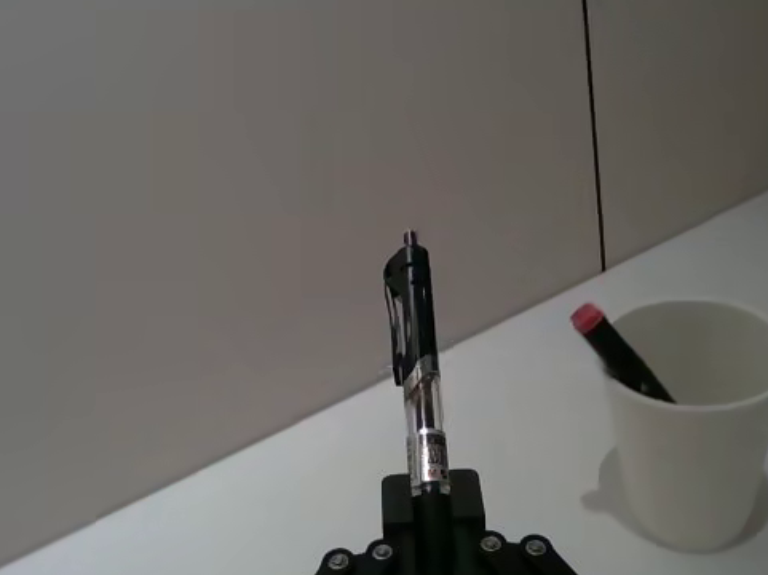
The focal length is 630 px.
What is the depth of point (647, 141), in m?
0.555
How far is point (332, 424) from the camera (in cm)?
47.5
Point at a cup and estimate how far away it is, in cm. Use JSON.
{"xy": [692, 454], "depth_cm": 27.9}
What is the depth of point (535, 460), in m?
0.405
